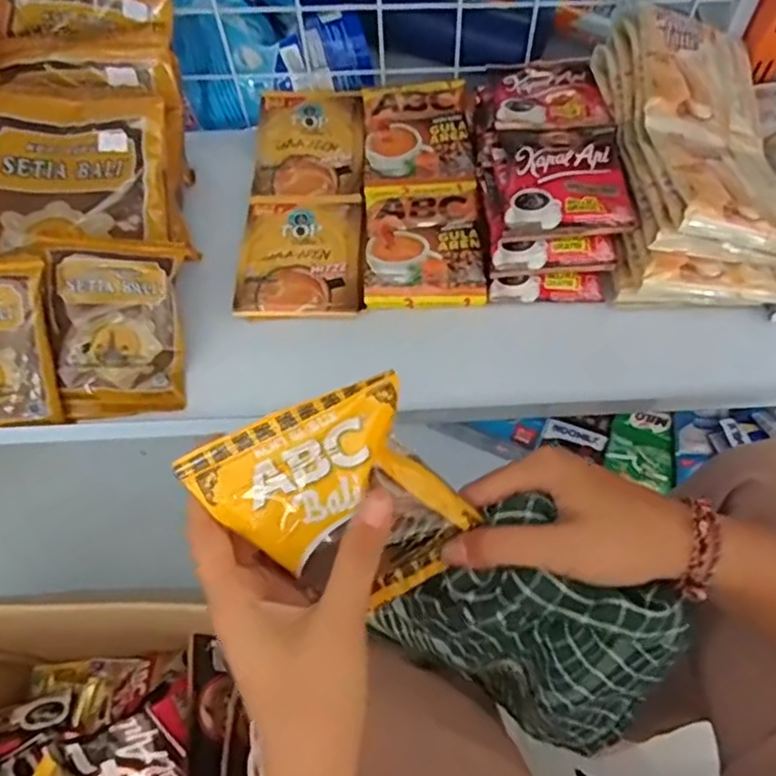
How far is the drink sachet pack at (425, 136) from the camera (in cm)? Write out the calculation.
Endpoints: (418, 83), (418, 188)
Physical size ≈ 8.5 cm
Size in the image = 188 - 83 = 105 px
Focal length ≈ 670 px
Depth = focal length × physical size / size in the image = 670 × 8.5 / 105 = 54.2 cm
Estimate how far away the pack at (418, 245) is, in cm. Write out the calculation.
Endpoints: (425, 184), (425, 308)
Physical size ≈ 9.3 cm
Size in the image = 308 - 184 = 124 px
Depth = focal length × physical size / size in the image = 670 × 9.3 / 124 = 50.3 cm
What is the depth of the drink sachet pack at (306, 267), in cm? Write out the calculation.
Endpoints: (237, 263), (360, 263)
Physical size ≈ 9.3 cm
Size in the image = 360 - 237 = 123 px
Depth = focal length × physical size / size in the image = 670 × 9.3 / 123 = 50.7 cm
